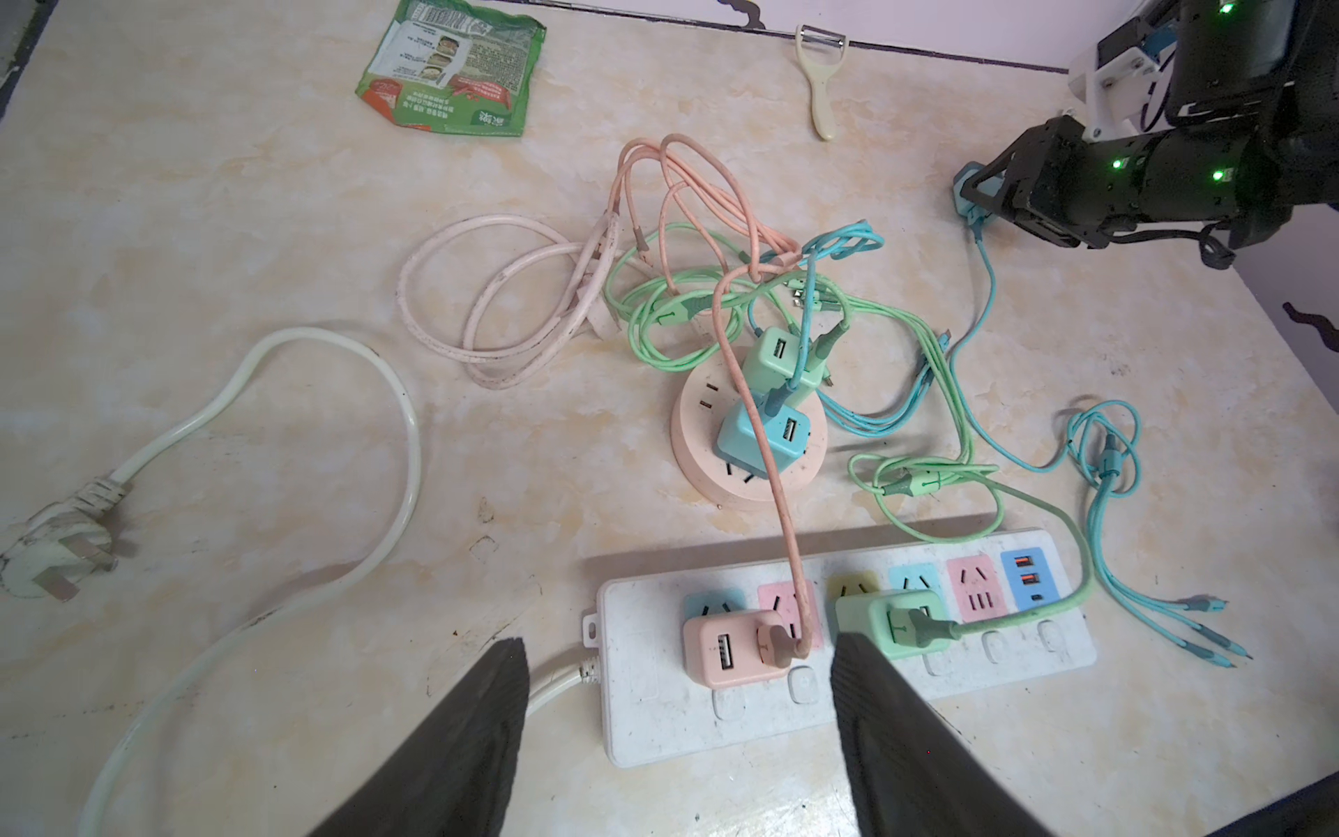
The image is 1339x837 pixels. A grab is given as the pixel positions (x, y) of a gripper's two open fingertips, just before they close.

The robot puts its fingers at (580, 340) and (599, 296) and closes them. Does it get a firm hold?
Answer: No

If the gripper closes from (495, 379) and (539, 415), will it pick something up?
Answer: No

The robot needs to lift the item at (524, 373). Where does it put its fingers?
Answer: [[570, 301], [610, 335]]

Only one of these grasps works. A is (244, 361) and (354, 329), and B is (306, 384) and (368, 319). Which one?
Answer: B

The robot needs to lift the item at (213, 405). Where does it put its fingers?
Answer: [[311, 370], [319, 321]]

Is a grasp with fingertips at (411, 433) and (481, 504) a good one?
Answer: No

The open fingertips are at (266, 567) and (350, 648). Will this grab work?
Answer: Yes

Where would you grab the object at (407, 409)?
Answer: [[282, 585], [336, 626]]

